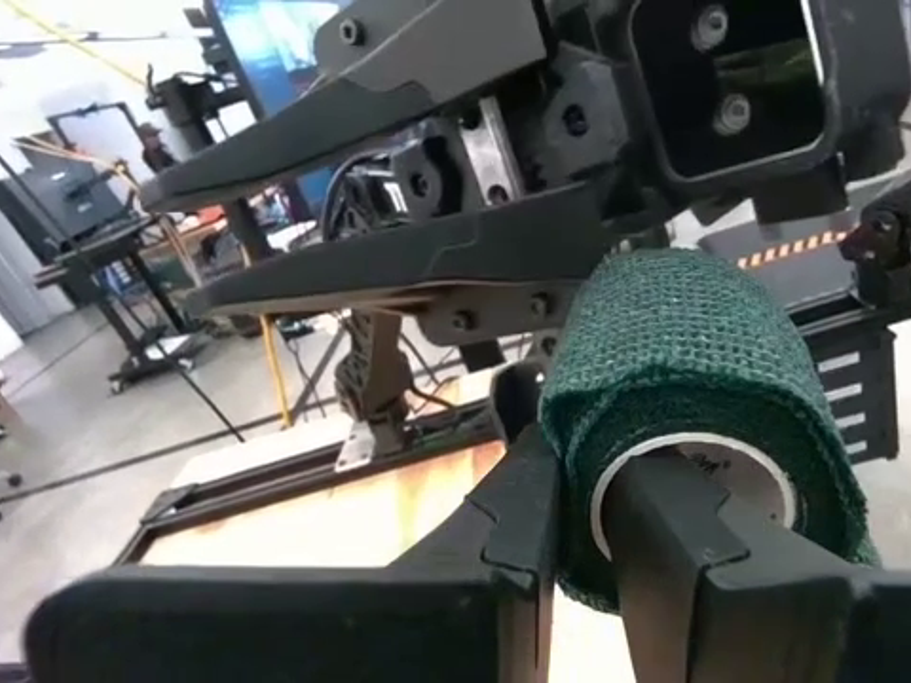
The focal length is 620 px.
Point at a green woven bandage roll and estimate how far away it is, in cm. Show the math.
Position in the image: (682, 359)
Edge pixels: (553, 444), (821, 395)
Size in pixels = sqrt((821 - 553)^2 + (444 - 395)^2) = 272 px
Physical size: about 4.0 cm
Distance from the camera = focal length * physical size / size in pixels = 620 * 4.0 / 272 = 9.1 cm
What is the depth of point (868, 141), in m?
0.131
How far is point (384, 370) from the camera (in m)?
0.717
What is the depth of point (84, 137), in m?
3.592
